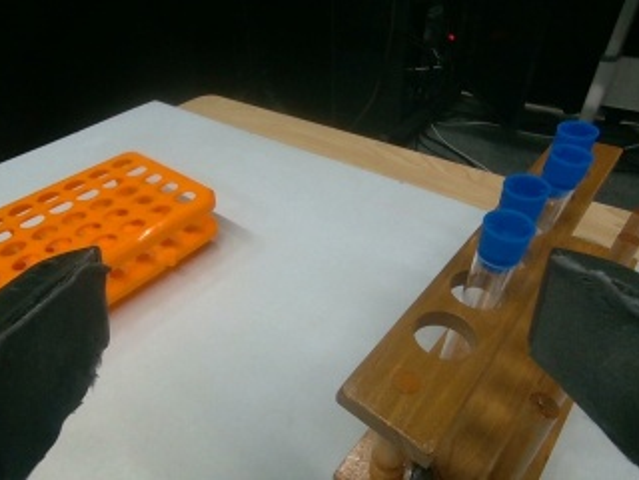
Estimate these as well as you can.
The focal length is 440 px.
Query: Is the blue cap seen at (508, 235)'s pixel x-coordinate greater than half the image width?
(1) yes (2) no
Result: 1
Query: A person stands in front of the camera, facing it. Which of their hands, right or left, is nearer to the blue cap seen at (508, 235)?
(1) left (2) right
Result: 1
